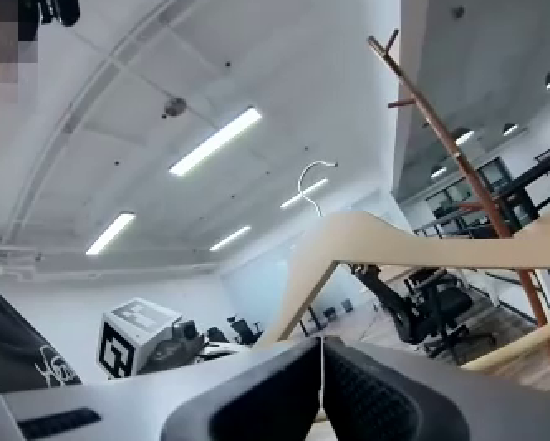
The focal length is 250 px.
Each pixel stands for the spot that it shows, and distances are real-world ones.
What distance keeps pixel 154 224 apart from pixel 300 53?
14.116 ft

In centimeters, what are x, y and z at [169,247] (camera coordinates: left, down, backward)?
(253.7, 65.6, -600.1)

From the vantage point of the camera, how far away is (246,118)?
8.017 ft

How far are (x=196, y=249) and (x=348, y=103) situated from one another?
5.02 meters

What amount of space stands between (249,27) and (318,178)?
3.86 meters

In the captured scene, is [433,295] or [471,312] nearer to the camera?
[433,295]

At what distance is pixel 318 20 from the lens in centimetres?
232.3

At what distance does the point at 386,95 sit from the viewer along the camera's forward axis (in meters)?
2.24

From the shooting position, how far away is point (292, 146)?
4.53 meters

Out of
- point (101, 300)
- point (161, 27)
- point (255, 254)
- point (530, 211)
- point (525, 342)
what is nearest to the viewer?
point (525, 342)

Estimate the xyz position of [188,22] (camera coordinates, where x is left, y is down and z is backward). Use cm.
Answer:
(89.5, -182.5, -198.5)

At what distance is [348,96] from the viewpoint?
3.66 metres

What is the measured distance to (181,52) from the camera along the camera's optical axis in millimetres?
2268

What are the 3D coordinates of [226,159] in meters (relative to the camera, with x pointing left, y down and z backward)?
(0.837, -1.007, -4.201)

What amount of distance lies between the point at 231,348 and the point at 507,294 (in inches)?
97.40

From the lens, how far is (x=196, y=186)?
4.61 meters

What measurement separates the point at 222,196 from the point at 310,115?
2484 mm

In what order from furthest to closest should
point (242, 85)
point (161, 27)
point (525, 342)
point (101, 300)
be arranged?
point (101, 300) > point (242, 85) > point (161, 27) > point (525, 342)

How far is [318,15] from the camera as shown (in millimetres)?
2264

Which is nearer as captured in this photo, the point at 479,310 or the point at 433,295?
the point at 433,295

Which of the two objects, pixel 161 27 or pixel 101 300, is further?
pixel 101 300

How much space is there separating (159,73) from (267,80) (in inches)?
51.36

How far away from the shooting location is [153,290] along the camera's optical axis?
220.00 inches
